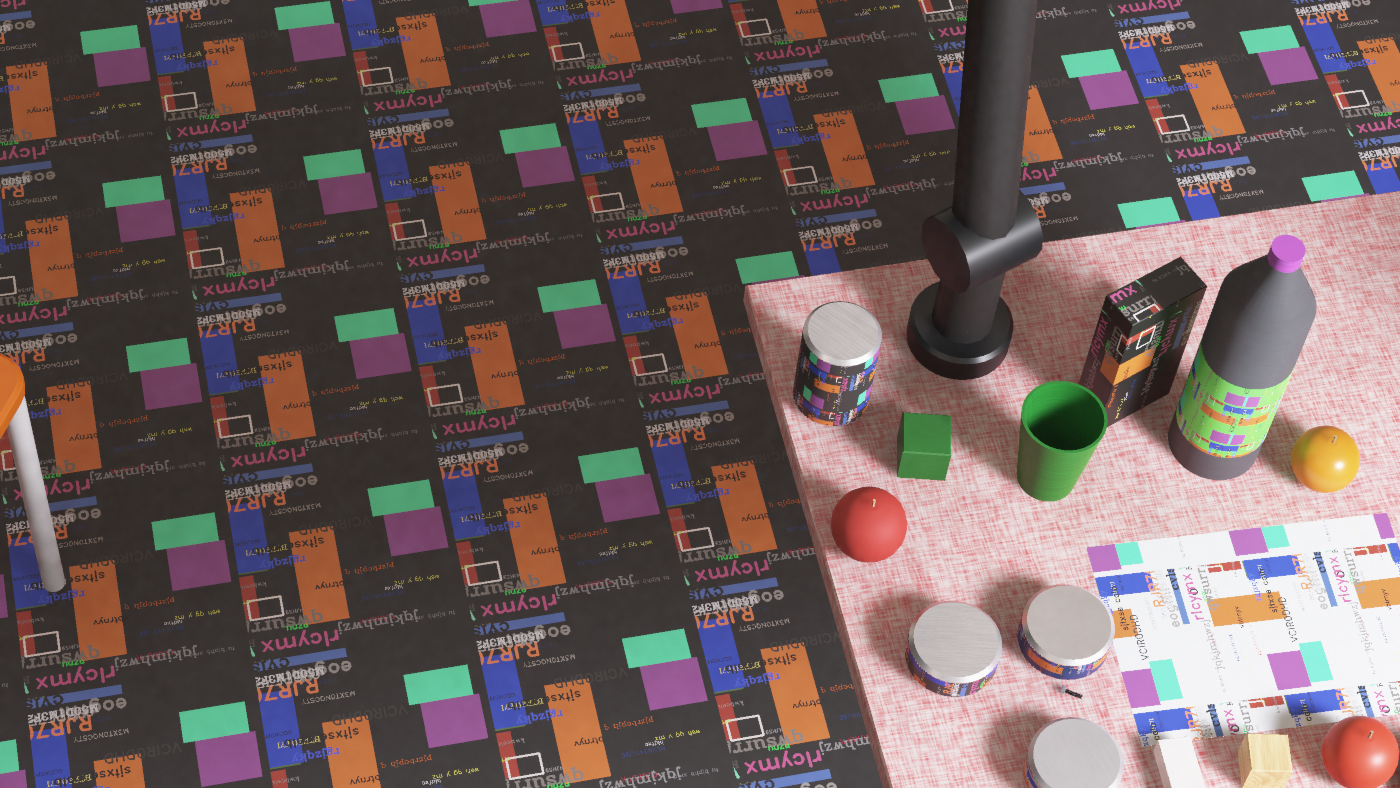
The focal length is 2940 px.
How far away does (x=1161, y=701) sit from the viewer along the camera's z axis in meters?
2.668

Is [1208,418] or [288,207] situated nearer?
[1208,418]

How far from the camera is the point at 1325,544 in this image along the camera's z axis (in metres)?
2.774

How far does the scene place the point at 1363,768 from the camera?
2.586 metres

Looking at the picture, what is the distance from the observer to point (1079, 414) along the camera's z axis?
2752mm

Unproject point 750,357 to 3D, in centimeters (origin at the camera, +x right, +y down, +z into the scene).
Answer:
(6.8, -4.9, 398.5)

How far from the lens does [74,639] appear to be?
3675mm

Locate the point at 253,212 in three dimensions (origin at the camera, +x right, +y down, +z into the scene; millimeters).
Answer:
(-617, -251, 4064)

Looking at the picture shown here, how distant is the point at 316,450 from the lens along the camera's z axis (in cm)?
385.4

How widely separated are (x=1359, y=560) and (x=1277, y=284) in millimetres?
329

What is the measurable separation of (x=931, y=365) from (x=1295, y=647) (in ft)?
1.436

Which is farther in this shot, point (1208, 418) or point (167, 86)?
point (167, 86)

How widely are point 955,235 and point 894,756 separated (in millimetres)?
478

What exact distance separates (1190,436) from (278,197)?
1705mm

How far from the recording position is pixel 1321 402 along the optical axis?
286.6 centimetres

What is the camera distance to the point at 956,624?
2.658 metres

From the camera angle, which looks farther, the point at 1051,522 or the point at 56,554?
the point at 56,554
